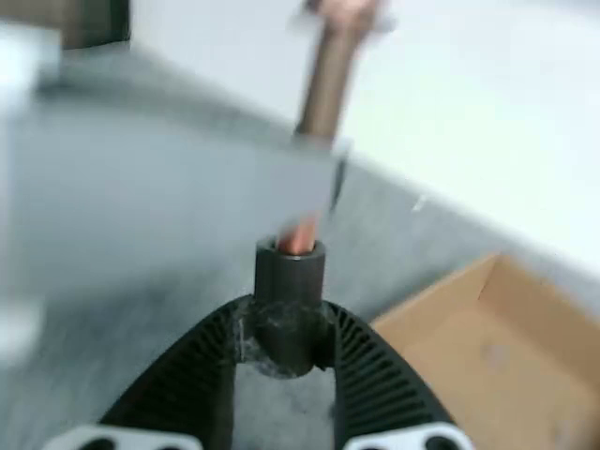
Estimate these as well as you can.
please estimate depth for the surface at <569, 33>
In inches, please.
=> 14.4
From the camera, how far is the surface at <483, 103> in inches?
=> 16.7
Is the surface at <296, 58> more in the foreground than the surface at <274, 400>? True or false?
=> false
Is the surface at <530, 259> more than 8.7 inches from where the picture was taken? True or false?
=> true
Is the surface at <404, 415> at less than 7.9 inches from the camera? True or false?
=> true
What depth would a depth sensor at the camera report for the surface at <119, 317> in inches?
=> 11.4
